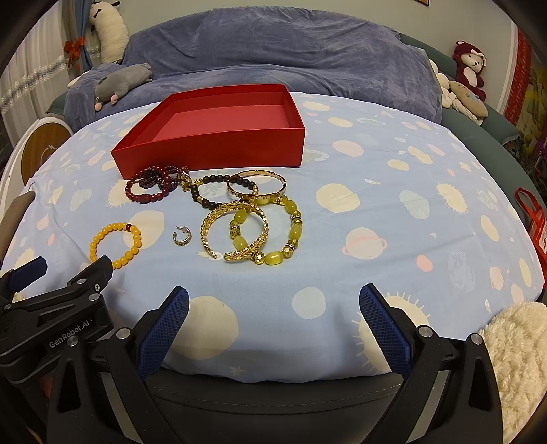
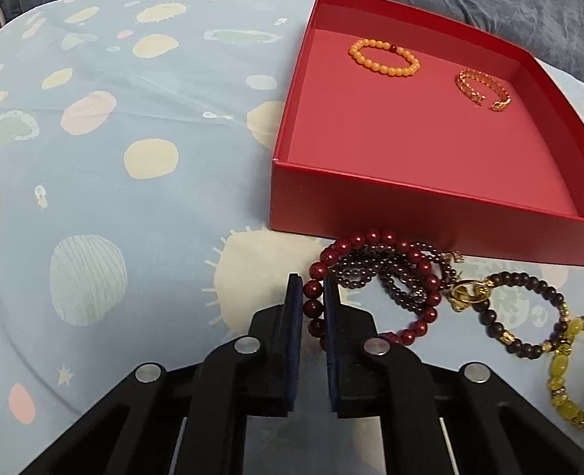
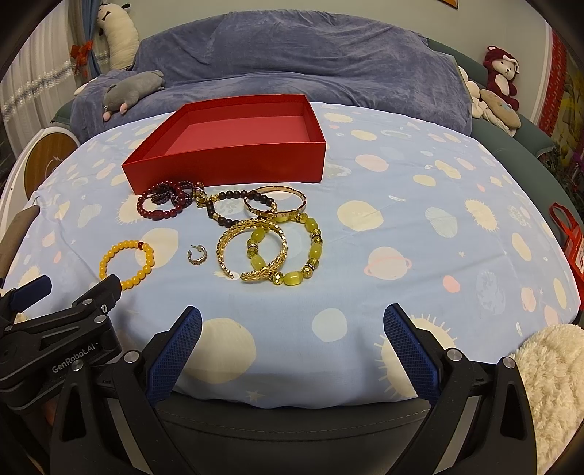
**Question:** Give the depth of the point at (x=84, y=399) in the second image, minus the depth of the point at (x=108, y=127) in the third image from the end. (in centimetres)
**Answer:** -28.0 centimetres

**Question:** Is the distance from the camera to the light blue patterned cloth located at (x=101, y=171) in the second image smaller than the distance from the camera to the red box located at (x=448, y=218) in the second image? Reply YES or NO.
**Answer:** NO

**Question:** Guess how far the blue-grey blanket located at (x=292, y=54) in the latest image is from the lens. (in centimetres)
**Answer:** 93.5 centimetres

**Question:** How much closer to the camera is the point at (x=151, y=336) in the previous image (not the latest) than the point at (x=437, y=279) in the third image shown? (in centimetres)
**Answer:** 4.1 centimetres

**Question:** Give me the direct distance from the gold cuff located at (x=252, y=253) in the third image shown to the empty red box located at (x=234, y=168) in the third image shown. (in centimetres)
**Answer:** 10.4 centimetres

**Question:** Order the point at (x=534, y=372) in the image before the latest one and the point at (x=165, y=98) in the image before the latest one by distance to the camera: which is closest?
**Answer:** The point at (x=534, y=372) in the image before the latest one

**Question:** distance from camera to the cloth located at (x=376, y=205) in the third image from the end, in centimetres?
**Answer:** 20.6 centimetres

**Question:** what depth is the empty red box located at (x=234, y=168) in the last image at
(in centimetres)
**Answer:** 22.5 centimetres

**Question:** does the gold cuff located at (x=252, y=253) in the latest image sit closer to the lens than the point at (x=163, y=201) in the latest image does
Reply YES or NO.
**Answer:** YES

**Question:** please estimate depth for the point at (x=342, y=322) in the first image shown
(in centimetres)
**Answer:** 13.3 centimetres

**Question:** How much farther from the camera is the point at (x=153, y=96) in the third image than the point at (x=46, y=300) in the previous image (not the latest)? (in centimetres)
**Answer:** 70.5 centimetres

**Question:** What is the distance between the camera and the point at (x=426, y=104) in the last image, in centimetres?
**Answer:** 80.5 centimetres

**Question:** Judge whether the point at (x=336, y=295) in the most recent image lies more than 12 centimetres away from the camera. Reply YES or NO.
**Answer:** YES

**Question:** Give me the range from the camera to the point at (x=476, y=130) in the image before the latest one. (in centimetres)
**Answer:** 21.9 centimetres

